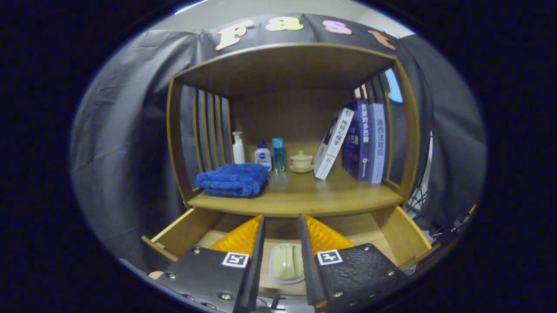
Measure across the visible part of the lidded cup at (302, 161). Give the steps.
Actual size ~ 7.4 cm
Opposite edges: (290, 161), (312, 161)
Size in pixels = 312 - 290 = 22 px
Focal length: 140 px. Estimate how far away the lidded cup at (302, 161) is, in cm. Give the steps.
Distance from the camera = focal length * actual size / size in pixels = 140 * 7.4 / 22 = 47.1 cm
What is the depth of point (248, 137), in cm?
59.8
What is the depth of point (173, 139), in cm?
27.0
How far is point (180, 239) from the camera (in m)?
0.227
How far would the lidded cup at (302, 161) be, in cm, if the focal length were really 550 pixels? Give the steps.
Distance from the camera = focal length * actual size / size in pixels = 550 * 7.4 / 22 = 185.0 cm
